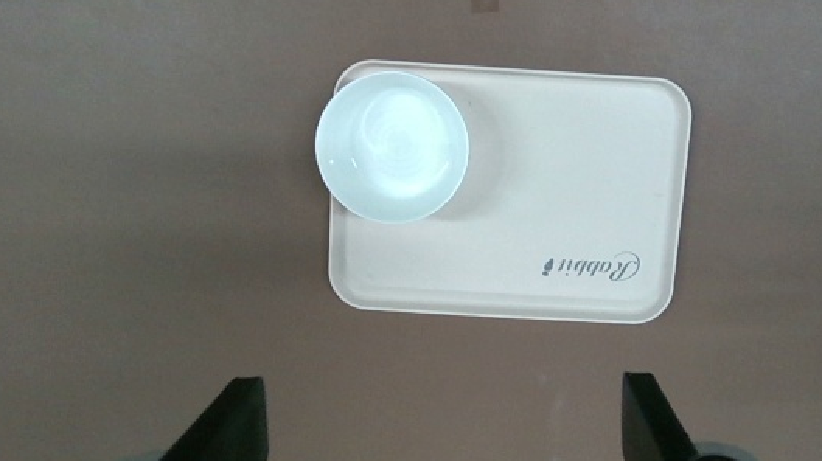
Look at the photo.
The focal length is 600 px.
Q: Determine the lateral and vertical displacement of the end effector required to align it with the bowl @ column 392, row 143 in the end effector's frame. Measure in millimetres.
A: 68 mm left, 45 mm up
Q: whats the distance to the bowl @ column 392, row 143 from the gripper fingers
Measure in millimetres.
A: 356 mm
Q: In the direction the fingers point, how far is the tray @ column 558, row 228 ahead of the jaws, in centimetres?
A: 36.9 cm
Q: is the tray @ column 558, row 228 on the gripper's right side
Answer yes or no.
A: Yes
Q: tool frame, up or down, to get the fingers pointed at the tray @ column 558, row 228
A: Down
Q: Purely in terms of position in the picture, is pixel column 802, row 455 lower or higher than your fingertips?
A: Lower
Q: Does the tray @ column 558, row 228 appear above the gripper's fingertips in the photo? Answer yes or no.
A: Yes
